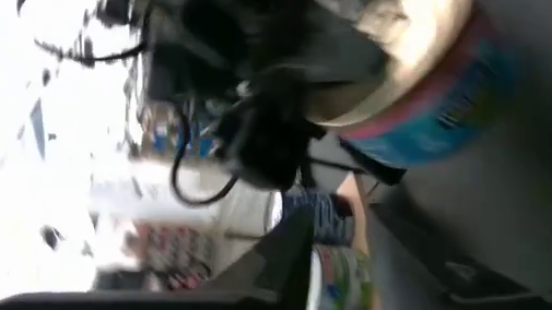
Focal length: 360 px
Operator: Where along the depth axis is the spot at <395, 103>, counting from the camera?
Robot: 5.6 inches
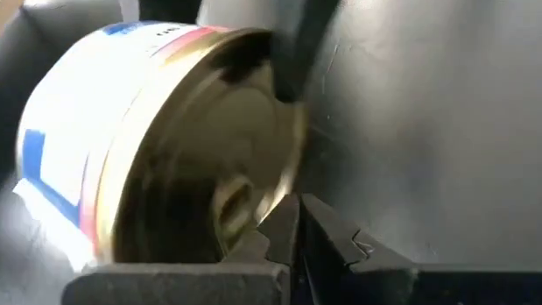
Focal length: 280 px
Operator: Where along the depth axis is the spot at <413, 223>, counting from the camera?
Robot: 4.3 inches
